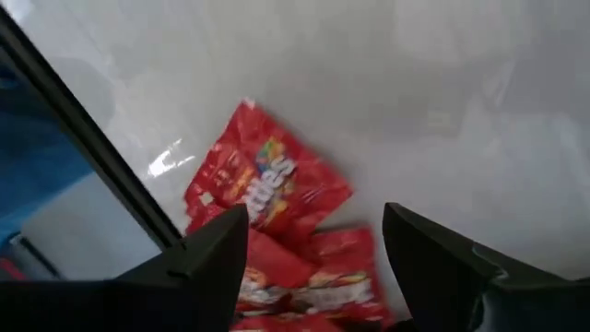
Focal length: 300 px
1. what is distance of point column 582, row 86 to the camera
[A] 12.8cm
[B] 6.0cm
A
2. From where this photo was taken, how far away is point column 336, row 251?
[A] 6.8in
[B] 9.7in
A
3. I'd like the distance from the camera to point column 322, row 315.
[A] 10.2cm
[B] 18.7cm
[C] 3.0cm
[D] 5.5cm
B
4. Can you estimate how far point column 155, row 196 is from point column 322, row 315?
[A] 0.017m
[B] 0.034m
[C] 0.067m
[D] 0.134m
D
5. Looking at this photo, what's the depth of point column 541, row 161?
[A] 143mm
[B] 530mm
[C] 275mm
A
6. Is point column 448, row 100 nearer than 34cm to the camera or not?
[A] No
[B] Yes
B
